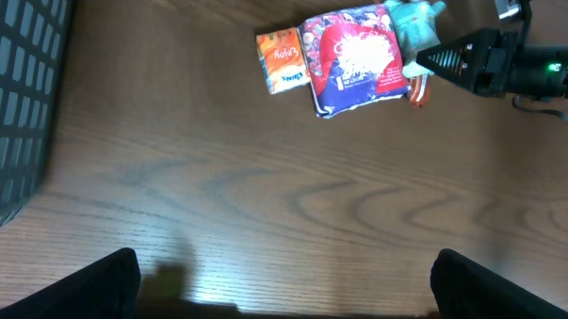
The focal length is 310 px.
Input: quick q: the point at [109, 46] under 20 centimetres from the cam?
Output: no
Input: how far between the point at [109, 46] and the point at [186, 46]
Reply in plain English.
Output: roughly 8.8 centimetres
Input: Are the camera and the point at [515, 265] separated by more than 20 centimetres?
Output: yes
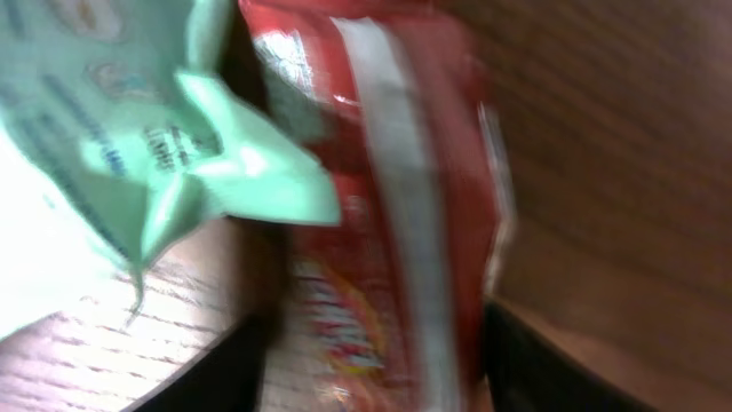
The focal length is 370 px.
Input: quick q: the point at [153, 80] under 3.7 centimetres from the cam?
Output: no
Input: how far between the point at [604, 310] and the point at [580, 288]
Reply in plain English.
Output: roughly 1.4 centimetres
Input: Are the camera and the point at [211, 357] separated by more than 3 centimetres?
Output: yes
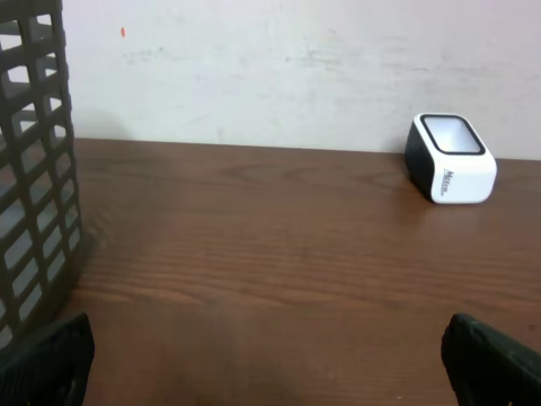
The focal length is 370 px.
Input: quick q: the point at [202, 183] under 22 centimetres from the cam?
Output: no
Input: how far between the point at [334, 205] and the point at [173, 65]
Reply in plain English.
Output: roughly 32.3 centimetres
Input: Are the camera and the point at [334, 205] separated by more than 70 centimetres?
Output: no
